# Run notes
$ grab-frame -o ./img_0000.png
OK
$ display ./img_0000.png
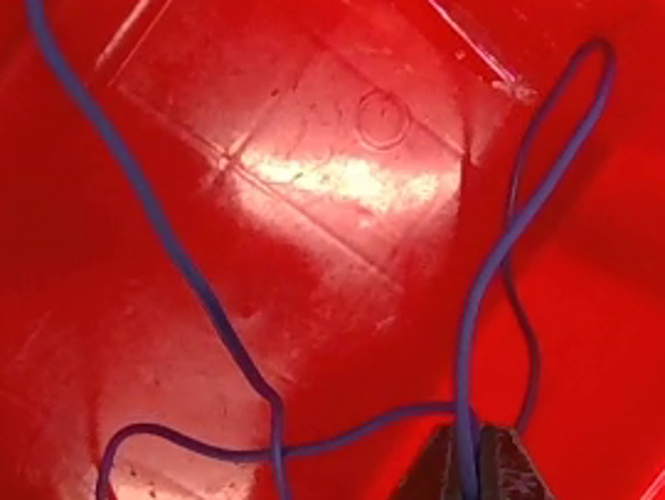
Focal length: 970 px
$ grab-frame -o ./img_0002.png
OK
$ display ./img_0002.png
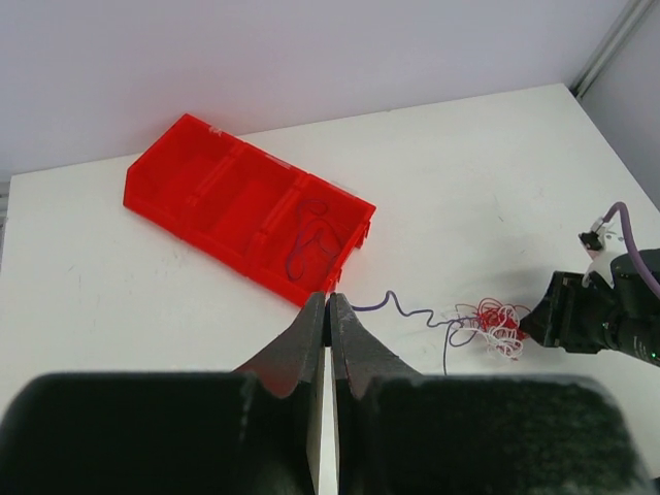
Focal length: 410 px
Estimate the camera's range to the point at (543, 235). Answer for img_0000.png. The estimated depth of the point at (543, 235) from the camera is 8.6 inches.
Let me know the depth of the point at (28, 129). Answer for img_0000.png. The z-distance from the camera to the point at (28, 129) is 4.7 inches.
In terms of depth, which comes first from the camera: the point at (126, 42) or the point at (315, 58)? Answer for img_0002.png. Of the point at (126, 42) and the point at (315, 58), the lower depth value goes to the point at (126, 42).
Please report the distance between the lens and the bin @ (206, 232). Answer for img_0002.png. The range from the camera to the bin @ (206, 232) is 25.3 inches.
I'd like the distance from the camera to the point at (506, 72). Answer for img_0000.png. Relative to the camera, the point at (506, 72) sits at a depth of 8.2 inches.
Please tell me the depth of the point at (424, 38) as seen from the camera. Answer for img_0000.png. The point at (424, 38) has a depth from the camera of 8.0 inches.
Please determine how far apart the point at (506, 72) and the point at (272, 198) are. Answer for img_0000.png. The segment joining the point at (506, 72) and the point at (272, 198) has a length of 2.2 inches.
